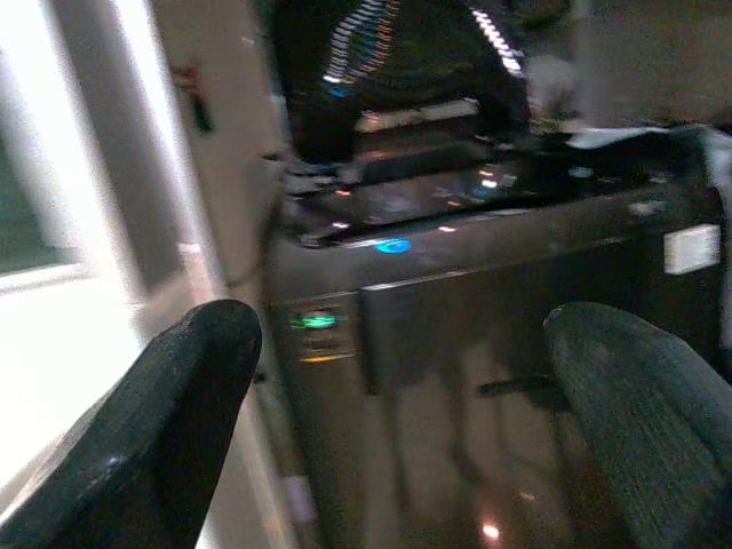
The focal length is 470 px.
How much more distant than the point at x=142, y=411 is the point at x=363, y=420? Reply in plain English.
How much farther the point at x=363, y=420 is than the point at x=142, y=411 from the camera: 44.2 cm.
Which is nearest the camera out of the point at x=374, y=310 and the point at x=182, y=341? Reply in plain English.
Of the point at x=374, y=310 and the point at x=182, y=341, the shallower in depth is the point at x=182, y=341.
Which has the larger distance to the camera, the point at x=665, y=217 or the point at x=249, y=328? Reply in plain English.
Of the point at x=665, y=217 and the point at x=249, y=328, the one with the larger depth is the point at x=665, y=217.
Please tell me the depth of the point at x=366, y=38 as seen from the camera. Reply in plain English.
Relative to the camera, the point at x=366, y=38 sits at a depth of 80.2 cm.
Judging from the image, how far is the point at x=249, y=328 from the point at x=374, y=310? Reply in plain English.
Taking depth into account, the point at x=249, y=328 and the point at x=374, y=310 are 38.2 cm apart.
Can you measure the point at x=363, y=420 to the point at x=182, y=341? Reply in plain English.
As the crow flies, the point at x=363, y=420 to the point at x=182, y=341 is 45.4 cm.
